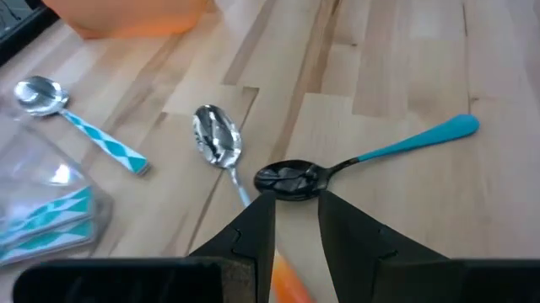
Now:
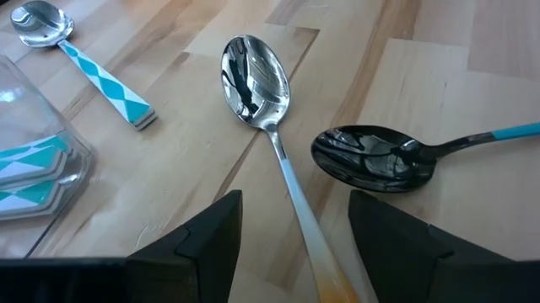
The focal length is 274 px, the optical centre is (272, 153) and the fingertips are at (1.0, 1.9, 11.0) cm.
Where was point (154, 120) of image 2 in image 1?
[150, 169]
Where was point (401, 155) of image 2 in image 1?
[306, 176]
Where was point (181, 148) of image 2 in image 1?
[172, 187]
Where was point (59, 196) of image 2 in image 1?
[96, 230]
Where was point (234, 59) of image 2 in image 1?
[202, 124]
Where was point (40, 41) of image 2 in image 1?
[44, 111]
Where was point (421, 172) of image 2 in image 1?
[315, 186]
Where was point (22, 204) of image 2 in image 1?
[74, 238]
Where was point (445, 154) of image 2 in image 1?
[333, 173]
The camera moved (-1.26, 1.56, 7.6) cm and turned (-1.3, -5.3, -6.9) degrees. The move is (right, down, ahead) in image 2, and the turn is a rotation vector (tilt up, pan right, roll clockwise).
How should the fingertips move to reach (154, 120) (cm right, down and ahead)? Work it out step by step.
In image 1: (150, 169)
Lens distortion: small
Without the rotation = (150, 169) rotated by (1.3, 5.3, 6.9) degrees = (179, 150)
Parallax in y = 150 - 120 = 30 px
Pixels from centre = 150 - 153 = -3 px
Depth = (focal length · move down - pixels from centre · move ahead) / parallax = (274 · 1.56 - (-3) · 7.6) / 30 = (427.44 - (-22.8)) / 30 = 450.24 / 30 = 15.0 cm
Right of the camera = (x - centre x) · depth / focal length = (154 - 272) · 15.0 / 274 = -6.5 cm
Down from the camera = (y - centre y) · depth / focal length = (120 - 153) · 15.0 / 274 = -1.8 cm
From the fingertips = (right, down, depth) - fingertips = (-6.5, -1.8, 15.0) - (1.0, 1.9, 11.0) = (-7.5, -3.7, 4.0) cm
Between the fingers? no
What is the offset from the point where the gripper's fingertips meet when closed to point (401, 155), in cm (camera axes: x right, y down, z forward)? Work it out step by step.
In image 1: (306, 176)
Lens distortion: small
Without the rotation = (306, 176) rotated by (1.3, 5.3, 6.9) degrees = (329, 176)
Parallax in x = 329 - 401 = -72 px
Pixels from centre = 329 - 272 = 57 px
Depth = (focal length · move right - pixels from centre · move ahead) / parallax = (274 · (-1.26) - 57 · 7.6) / (-72) = (-345.24 - 433.2) / (-72) = -778.44 / (-72) = 10.8 cm
Right of the camera = (x - centre x) · depth / focal length = (401 - 272) · 10.8 / 274 = 5.1 cm
Down from the camera = (y - centre y) · depth / focal length = (155 - 153) · 10.8 / 274 = 0.1 cm
From the fingertips = (right, down, depth) - fingertips = (5.1, 0.1, 10.8) - (1.0, 1.9, 11.0) = (4.1, -1.8, -0.2) cm
Between the fingers? maybe
